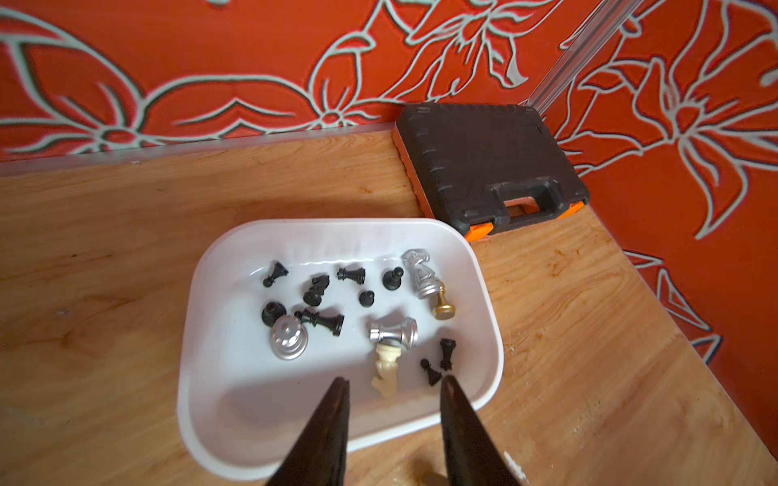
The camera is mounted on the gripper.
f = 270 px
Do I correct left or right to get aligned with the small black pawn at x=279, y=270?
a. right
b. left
b.
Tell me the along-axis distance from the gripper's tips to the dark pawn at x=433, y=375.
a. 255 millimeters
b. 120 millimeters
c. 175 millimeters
b.
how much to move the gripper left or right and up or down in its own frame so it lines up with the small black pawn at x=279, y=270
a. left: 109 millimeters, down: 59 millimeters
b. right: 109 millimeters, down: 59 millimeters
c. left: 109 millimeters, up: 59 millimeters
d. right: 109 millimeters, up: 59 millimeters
a.
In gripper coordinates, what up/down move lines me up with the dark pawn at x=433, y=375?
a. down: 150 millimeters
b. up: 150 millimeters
a.
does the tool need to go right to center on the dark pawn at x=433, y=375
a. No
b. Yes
b.
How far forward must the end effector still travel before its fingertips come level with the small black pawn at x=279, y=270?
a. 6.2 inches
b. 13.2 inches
a.
